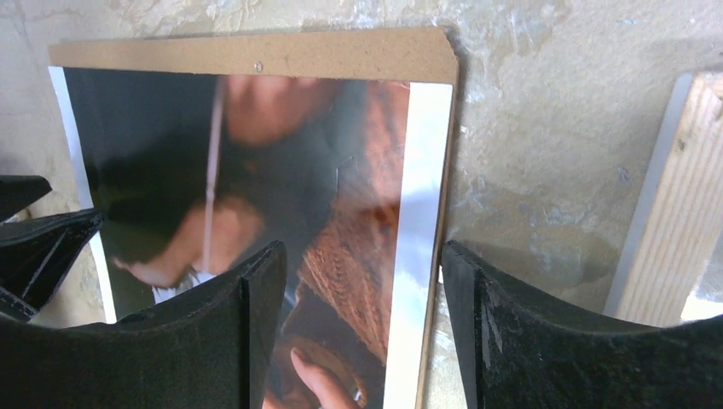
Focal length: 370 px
- Camera-to-point at x=252, y=29 range? Tell me briefly.
- Depth: 17.3 cm.
- Depth estimate for the point at x=66, y=140, please. Tell me briefly.
- The camera is 29.4 cm from the point at x=66, y=140.
- Judging from the image, how far is the point at x=169, y=40 from the point at x=81, y=348? Tell me briefly.
- ~20.8 cm
- How far from the camera would you say the point at x=358, y=163 is? Tell me briefly.
- Estimated at 16.1 cm.
- i need the depth for the point at x=81, y=348
Tell me briefly.
- It's roughly 4.5 cm from the lens.
- What's the camera depth reading for the point at x=251, y=331? Tell me briefly.
- Maybe 10.1 cm.
- So how far away from us is the point at x=169, y=40 in this picture? Tell me briefly.
- I'd estimate 20.4 cm.
